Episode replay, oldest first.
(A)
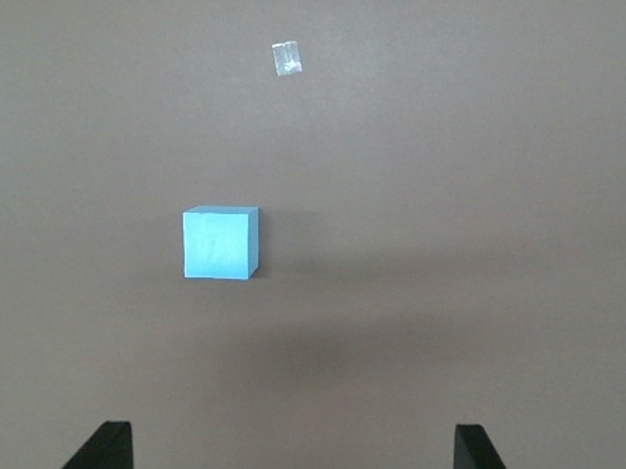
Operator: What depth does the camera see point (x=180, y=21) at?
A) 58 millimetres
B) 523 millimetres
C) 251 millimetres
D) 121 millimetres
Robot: B)
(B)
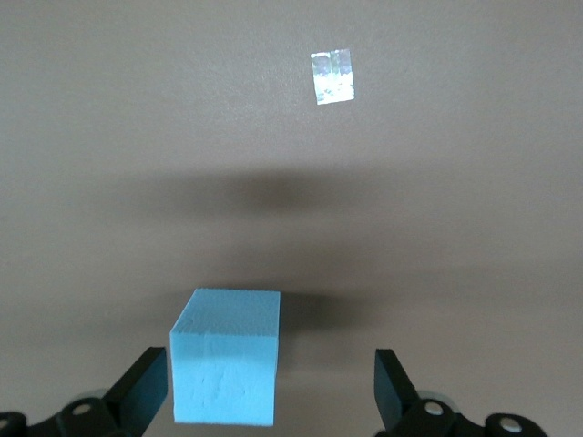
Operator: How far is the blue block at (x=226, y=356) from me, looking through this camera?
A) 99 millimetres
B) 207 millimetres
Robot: B)
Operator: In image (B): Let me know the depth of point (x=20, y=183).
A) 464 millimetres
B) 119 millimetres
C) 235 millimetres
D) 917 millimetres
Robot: C)
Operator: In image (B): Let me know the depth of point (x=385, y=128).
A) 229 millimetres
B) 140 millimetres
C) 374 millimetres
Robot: A)
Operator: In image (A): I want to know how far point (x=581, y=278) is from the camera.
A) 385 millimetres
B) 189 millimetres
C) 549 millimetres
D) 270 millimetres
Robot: C)
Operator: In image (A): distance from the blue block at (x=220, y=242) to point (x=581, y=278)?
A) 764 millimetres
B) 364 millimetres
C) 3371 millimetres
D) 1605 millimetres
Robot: B)
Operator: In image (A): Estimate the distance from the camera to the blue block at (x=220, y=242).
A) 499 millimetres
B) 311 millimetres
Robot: A)
